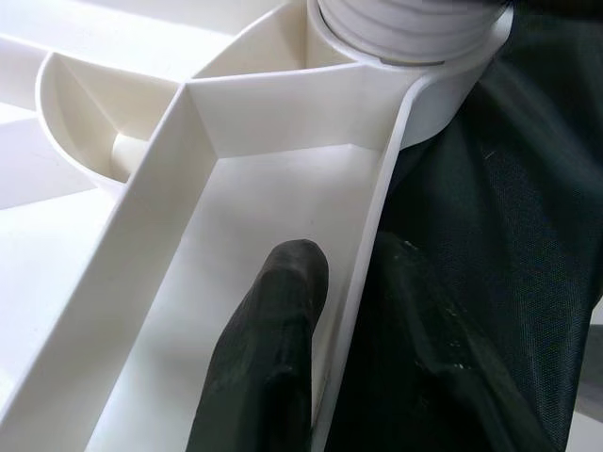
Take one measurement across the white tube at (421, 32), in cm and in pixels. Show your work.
Actual span ≈ 4.2 cm
Endpoints: (334, 32), (487, 32)
Span in the image = 487 - 334 = 153 px
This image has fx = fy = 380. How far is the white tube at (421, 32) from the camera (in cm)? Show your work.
Depth = focal length · actual span / span in the image = 380 · 4.2 / 153 = 10.4 cm
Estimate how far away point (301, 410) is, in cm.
6.0
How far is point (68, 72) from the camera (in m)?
0.131
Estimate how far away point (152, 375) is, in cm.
10.8
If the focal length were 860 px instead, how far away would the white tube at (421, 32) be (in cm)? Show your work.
Depth = focal length · actual span / span in the image = 860 · 4.2 / 153 = 23.6 cm
